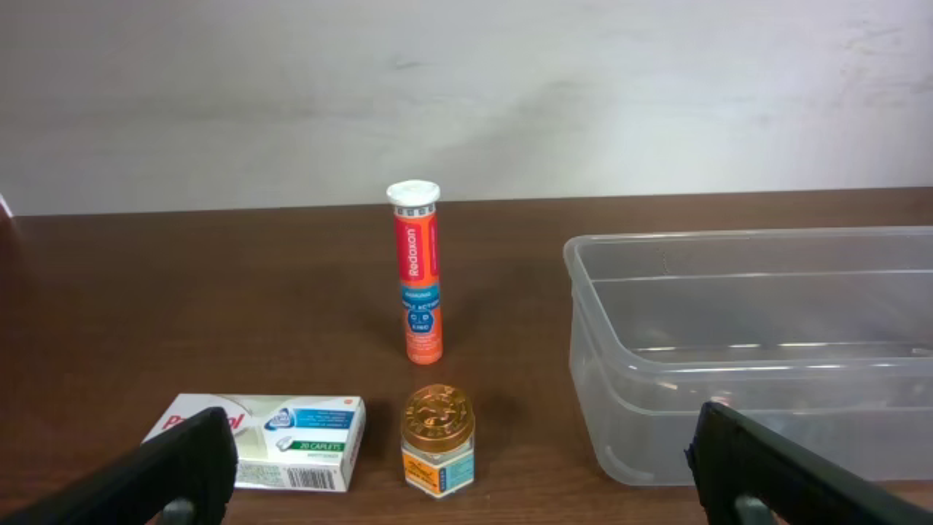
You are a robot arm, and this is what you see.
Operator: Measure the width of the gold embossed lid from the image. Measure in centimeters.
Robot: roughly 3.7 cm
